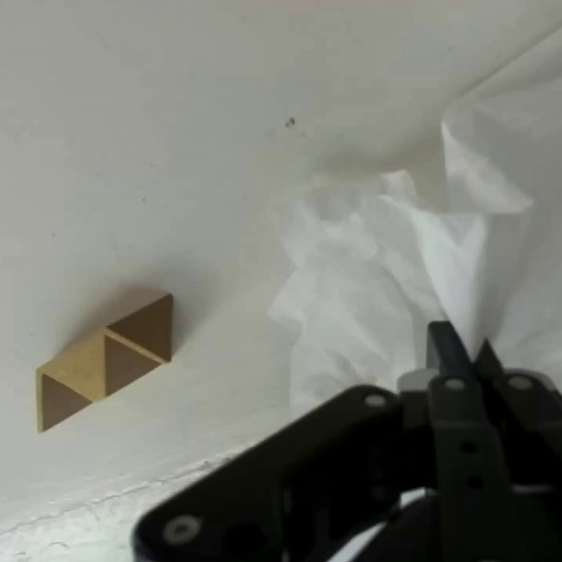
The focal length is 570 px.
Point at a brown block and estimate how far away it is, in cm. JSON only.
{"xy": [127, 348], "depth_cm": 19.2}
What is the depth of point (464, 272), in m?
0.157
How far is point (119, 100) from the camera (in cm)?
18.6
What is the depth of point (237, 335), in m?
0.201
